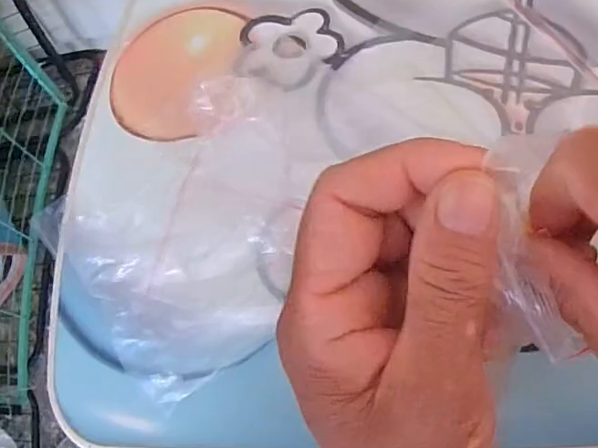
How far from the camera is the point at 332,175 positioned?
156mm

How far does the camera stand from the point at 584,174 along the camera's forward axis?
0.438 feet

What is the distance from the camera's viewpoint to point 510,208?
5.93 inches

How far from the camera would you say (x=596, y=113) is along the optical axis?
293 mm
